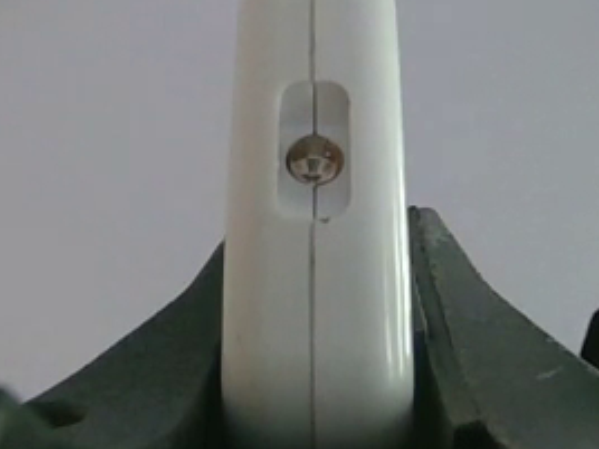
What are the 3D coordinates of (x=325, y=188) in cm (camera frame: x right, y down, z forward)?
(0.2, -0.3, 8.8)

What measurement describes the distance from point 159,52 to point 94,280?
22.6cm

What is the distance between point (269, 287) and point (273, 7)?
2.8 centimetres

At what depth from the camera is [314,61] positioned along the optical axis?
0.303 ft

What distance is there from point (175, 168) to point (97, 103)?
9.7 cm

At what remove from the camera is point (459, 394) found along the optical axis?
0.291 feet

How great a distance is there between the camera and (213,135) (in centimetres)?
92.3

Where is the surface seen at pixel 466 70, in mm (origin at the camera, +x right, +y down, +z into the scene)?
(169, -157, 964)

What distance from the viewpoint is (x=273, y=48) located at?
0.093m

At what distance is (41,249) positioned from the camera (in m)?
0.882

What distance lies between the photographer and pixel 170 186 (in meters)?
0.908

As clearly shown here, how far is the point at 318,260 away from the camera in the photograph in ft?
0.283

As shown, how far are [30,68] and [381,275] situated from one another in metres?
0.883

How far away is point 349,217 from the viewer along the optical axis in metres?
0.088

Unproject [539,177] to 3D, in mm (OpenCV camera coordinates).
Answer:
(238, -48, 948)

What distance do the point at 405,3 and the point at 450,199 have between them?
210mm

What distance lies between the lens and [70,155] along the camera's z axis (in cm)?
90.2

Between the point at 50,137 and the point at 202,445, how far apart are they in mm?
860
